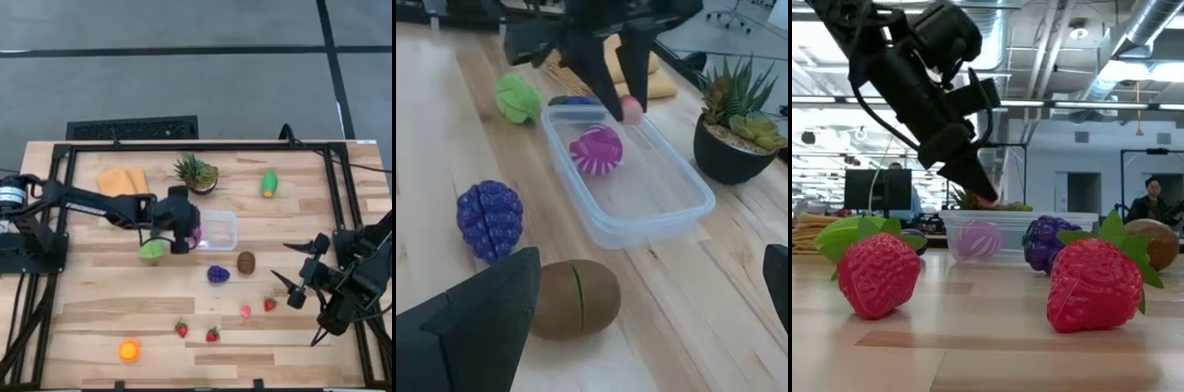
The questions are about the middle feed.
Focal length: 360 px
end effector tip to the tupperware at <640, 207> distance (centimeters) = 25.6
